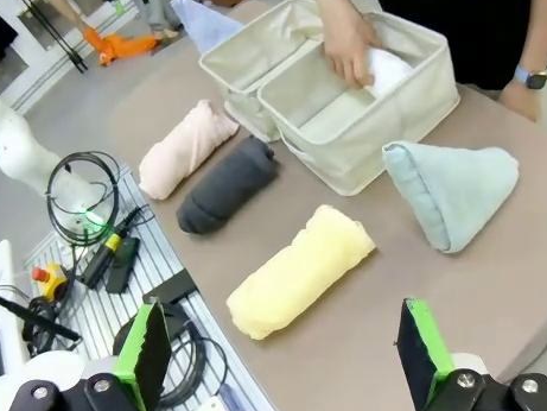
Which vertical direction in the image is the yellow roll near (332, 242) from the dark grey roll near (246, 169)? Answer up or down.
Down.
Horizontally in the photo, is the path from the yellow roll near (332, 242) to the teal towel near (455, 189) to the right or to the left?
Right.
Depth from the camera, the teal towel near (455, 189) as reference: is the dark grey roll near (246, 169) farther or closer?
Farther.
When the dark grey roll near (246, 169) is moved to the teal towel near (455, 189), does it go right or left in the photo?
Right.
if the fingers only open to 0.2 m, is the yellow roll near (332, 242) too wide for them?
No.
